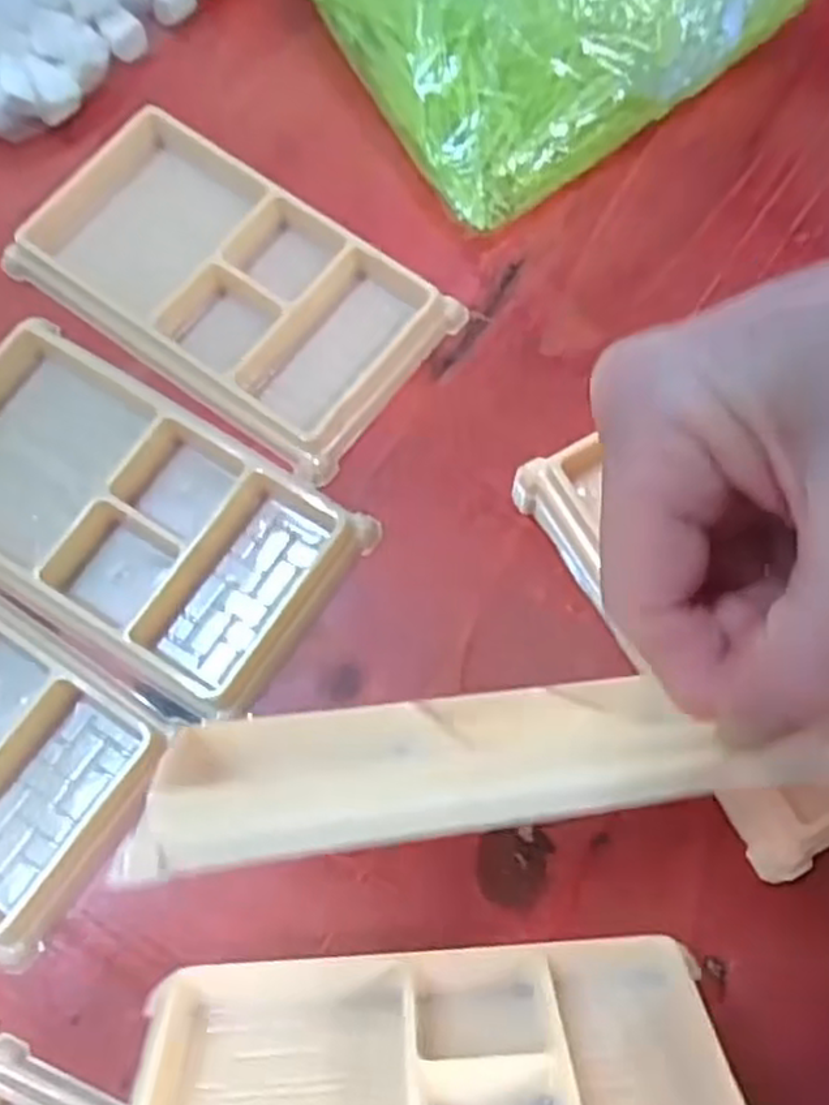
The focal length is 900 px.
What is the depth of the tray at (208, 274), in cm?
29.7
